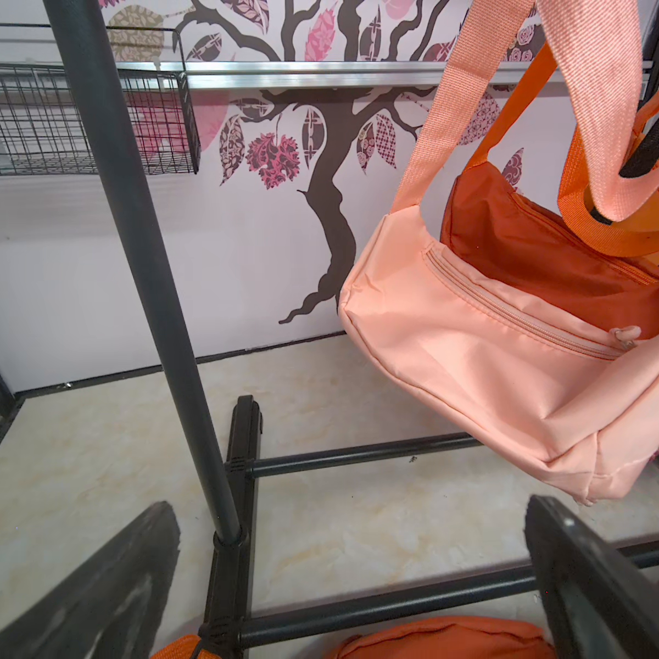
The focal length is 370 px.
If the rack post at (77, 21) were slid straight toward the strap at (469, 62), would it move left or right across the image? Right.
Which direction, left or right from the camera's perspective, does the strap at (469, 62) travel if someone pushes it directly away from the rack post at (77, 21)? Right.
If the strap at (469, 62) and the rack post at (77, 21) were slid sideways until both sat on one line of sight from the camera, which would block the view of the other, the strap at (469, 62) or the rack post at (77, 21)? The rack post.
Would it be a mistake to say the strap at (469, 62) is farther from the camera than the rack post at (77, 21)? No.
